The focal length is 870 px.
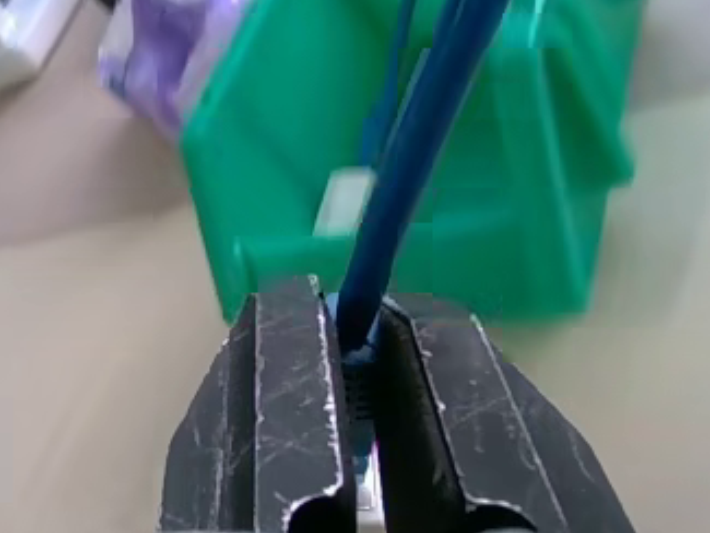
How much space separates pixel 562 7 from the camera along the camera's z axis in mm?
226

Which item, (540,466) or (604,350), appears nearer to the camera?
(540,466)

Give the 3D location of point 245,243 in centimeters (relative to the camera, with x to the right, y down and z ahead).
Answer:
(-3.5, -0.7, 27.1)

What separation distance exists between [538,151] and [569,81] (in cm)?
2.4

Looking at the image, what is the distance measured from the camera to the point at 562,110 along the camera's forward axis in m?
0.230

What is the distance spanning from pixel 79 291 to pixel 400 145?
1.110 feet

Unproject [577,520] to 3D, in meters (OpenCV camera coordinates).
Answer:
(0.016, 0.019, 0.065)

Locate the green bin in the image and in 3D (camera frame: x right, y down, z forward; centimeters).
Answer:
[555, 119], at (5.1, -3.8, 23.0)

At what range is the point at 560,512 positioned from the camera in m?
0.065

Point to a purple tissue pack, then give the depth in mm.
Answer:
(167, 20), 387 mm

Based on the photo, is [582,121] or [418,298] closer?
[418,298]

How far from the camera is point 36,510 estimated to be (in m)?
0.319

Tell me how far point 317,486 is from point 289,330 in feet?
0.071

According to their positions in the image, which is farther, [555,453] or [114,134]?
[114,134]

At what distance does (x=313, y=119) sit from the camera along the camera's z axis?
0.300 meters

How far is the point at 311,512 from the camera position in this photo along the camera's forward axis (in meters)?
0.063

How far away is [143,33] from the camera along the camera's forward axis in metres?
0.406

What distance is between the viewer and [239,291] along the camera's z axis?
0.267 meters

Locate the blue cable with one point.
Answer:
(466, 29)

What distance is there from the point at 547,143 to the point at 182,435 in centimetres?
15.9
